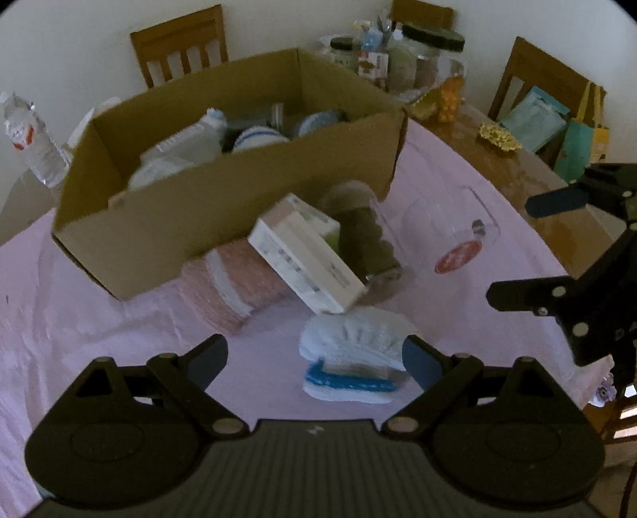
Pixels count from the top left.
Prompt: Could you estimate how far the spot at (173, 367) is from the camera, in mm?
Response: 84 mm

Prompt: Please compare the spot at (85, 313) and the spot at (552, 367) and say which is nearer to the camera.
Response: the spot at (552, 367)

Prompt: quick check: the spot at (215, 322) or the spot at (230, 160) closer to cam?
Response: the spot at (230, 160)

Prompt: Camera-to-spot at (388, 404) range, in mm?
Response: 185 mm

